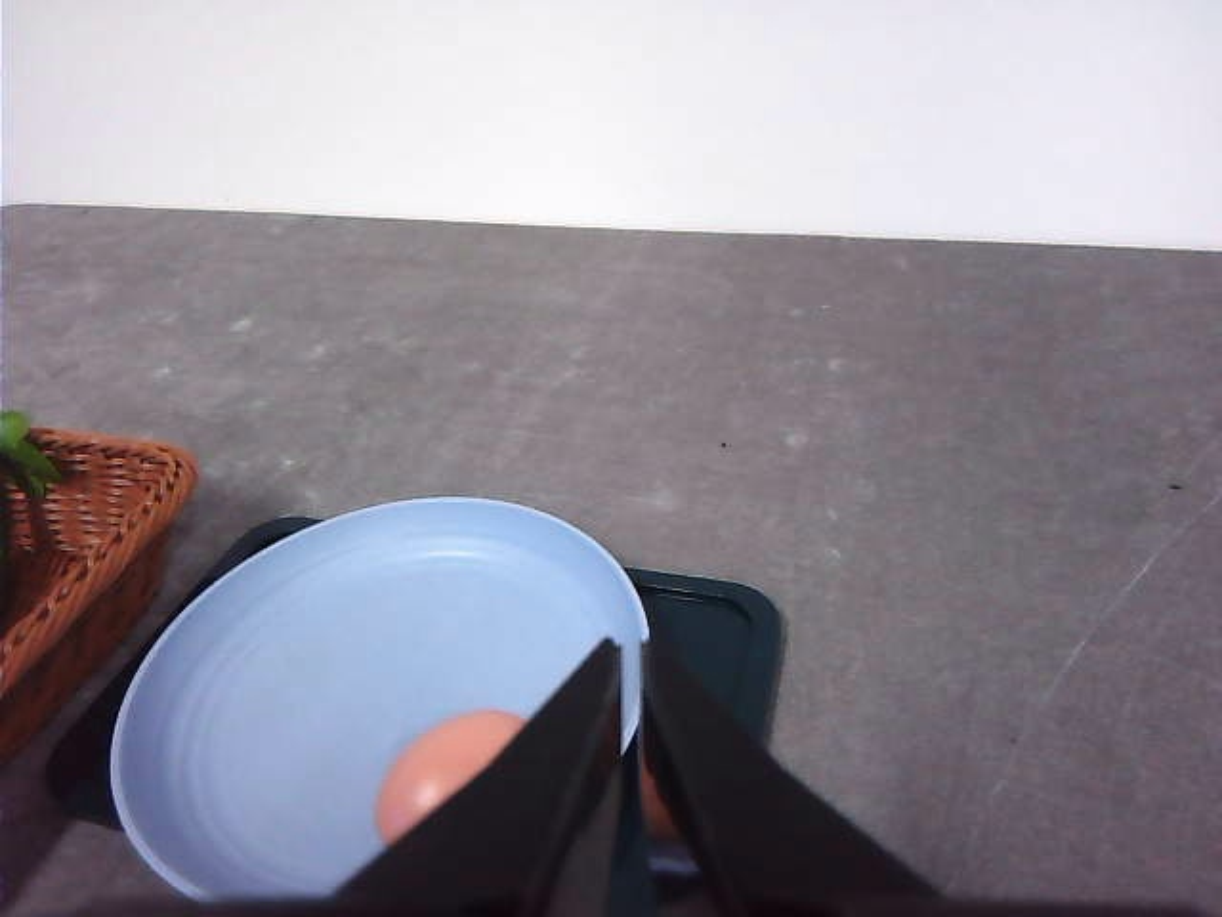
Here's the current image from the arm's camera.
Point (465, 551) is 1.5 cm above the table.
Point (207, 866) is 2.3 cm above the table.
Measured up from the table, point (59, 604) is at 6.4 cm.
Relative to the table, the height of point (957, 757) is 0.0 cm.
